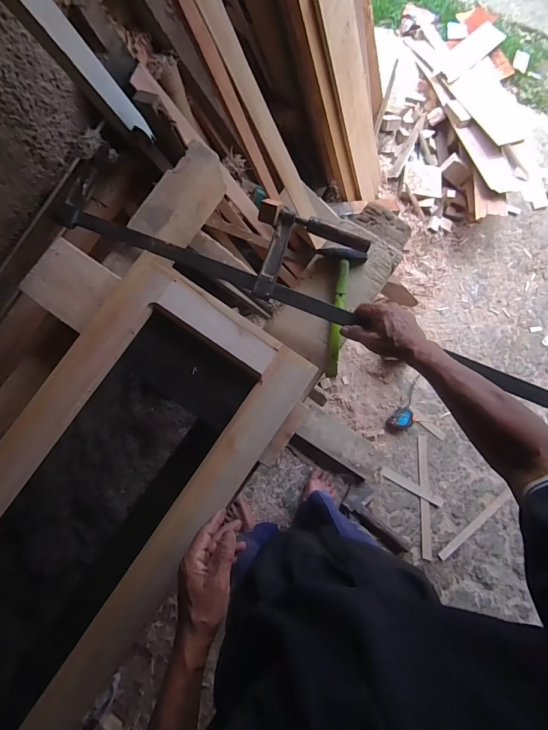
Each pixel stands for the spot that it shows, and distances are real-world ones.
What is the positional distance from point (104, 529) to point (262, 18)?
56.51 inches

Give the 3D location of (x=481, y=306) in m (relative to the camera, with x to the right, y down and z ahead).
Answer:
(0.769, -0.216, 1.370)

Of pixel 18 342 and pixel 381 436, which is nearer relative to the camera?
pixel 18 342

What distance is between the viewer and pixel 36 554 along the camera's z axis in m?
1.148

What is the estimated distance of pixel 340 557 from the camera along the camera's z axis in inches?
19.27

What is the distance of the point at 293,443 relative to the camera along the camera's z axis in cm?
130.3

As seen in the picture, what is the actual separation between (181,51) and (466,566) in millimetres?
1671

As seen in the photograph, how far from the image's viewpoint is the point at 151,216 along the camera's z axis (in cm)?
69.6

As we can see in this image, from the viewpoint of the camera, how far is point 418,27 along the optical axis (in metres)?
1.532

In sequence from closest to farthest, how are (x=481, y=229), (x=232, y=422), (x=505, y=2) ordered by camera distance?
(x=232, y=422) < (x=481, y=229) < (x=505, y=2)

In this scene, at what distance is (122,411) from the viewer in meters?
1.215

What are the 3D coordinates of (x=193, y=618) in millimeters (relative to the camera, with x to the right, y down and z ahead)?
(-95, 297, 435)

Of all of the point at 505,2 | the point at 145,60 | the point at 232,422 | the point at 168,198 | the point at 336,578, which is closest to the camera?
the point at 336,578

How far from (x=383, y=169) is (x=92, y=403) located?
4.290ft

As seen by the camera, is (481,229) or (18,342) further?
(481,229)

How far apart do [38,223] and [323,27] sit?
76.6 centimetres

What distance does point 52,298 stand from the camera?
0.630 metres

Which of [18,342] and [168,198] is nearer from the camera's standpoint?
[168,198]

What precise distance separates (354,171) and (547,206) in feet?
2.589

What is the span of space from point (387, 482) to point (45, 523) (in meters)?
1.115

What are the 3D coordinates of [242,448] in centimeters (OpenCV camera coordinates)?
(-4.9, 12.8, 57.2)

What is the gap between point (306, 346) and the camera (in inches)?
26.81

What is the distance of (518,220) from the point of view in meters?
1.388
